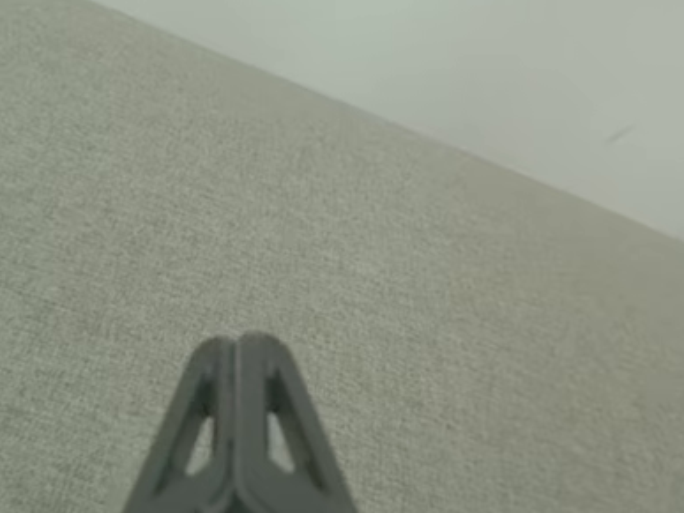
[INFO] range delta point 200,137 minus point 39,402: 14.2 cm
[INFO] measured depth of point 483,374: 28.4 cm
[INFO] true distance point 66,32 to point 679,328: 29.8 cm
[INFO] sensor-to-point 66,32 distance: 38.5 cm
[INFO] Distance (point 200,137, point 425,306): 11.4 cm
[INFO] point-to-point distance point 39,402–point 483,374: 14.6 cm
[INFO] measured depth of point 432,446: 24.7 cm
